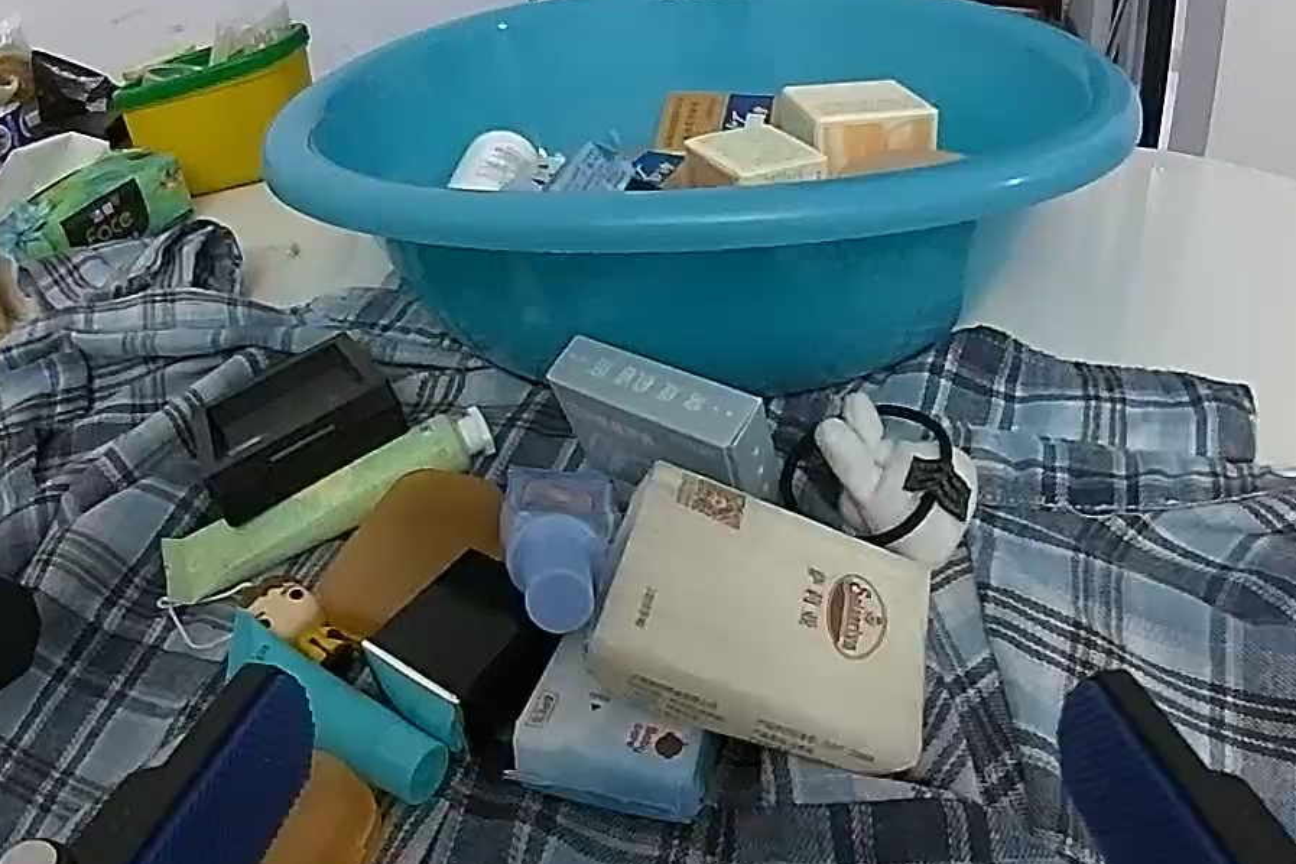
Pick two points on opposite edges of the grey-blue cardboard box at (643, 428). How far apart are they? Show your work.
True size ≈ 6.7 cm
Opposite edges: (556, 397), (777, 476)
Size in the image = √((777 - 556)² + (476 - 397)²) = 235 px
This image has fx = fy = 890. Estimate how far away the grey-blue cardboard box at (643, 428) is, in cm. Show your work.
Distance from the camera = focal length × true size / size in the image = 890 × 6.7 / 235 = 25.4 cm
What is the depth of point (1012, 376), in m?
0.302
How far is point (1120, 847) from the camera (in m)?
0.084
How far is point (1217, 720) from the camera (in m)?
0.188
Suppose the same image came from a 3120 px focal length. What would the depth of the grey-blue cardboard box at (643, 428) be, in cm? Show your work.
Distance from the camera = focal length × true size / size in the image = 3120 × 6.7 / 235 = 89.0 cm
